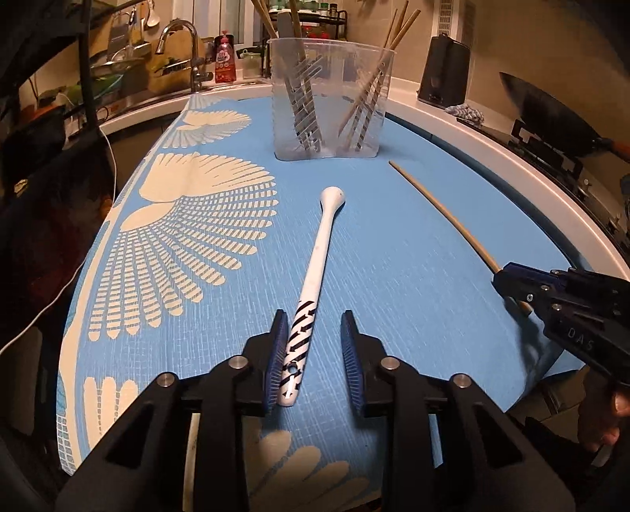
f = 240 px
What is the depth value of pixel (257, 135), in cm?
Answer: It's 34.3 centimeters away.
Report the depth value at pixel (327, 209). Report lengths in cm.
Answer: 19.3 centimeters from the camera.
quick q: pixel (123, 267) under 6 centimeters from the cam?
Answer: No.
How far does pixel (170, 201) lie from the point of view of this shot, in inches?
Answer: The depth is 7.8 inches.
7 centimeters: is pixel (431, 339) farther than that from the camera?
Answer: Yes.
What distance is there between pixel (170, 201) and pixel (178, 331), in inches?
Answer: roughly 5.5 inches
